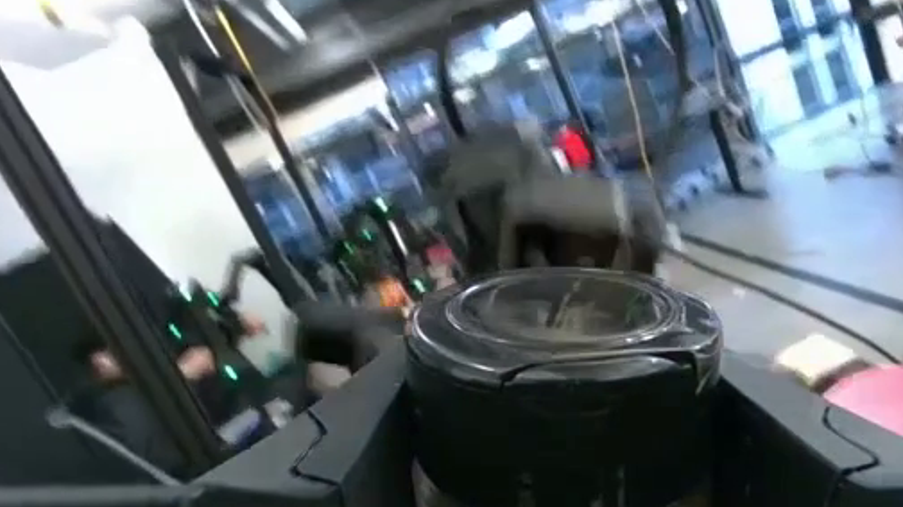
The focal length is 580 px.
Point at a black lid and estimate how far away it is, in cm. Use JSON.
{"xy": [567, 353], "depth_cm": 7.0}
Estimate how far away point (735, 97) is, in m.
4.746
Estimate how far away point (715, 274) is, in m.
3.560
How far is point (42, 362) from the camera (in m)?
2.743
